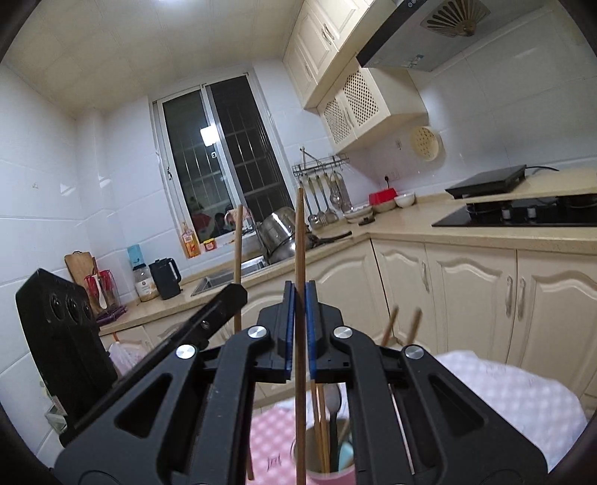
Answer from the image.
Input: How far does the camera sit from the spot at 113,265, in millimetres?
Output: 1146 millimetres
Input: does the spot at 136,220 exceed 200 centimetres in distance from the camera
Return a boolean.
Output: false
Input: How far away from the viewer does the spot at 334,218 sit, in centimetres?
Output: 173.7 centimetres
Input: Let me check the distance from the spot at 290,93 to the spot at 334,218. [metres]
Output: 1.085 metres
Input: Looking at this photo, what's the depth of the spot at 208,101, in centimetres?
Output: 157.8 centimetres
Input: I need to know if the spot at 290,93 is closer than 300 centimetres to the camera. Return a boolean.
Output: true
